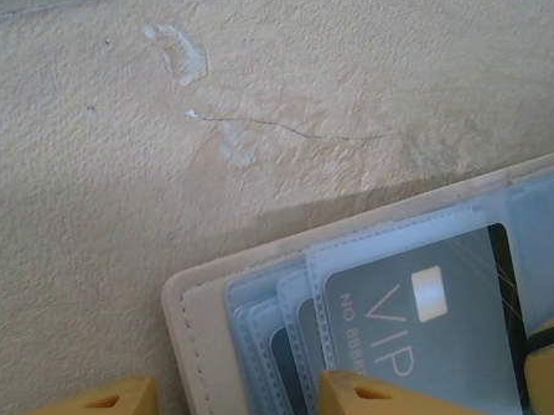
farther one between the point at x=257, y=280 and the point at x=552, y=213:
point at x=552, y=213
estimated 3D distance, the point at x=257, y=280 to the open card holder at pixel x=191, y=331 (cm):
1.7
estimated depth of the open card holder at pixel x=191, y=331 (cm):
9.4
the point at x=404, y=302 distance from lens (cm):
11.4
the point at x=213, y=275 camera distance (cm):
9.9
